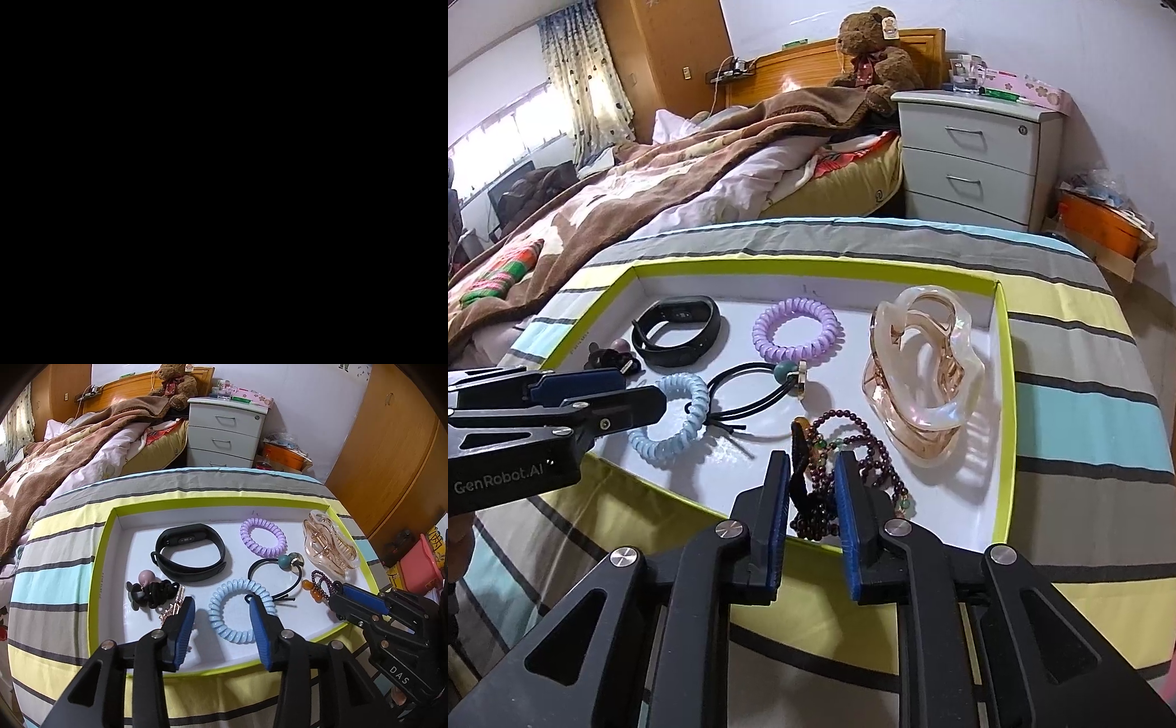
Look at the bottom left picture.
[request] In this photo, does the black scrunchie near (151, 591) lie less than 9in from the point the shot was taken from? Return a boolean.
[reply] True
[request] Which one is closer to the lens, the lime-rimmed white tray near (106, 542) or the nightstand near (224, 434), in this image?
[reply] The lime-rimmed white tray.
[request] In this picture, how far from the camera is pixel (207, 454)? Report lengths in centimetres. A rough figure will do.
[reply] 84cm.
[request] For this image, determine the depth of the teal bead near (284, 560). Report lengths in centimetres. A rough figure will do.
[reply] 16cm.
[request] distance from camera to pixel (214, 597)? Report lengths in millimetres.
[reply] 138mm.
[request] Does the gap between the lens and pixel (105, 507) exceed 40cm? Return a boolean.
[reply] False
